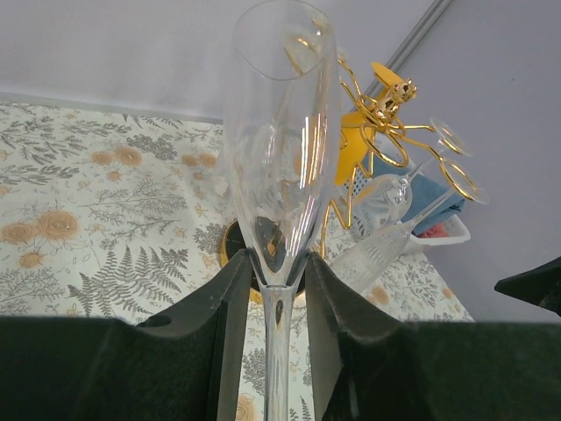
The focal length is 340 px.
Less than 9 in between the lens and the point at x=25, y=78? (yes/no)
No

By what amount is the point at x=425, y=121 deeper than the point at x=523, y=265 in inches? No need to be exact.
Roughly 5 in.

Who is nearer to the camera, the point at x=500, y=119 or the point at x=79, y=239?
The point at x=79, y=239.

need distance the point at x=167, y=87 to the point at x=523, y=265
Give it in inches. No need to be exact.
Just about 33 in.

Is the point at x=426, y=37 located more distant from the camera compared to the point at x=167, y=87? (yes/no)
Yes

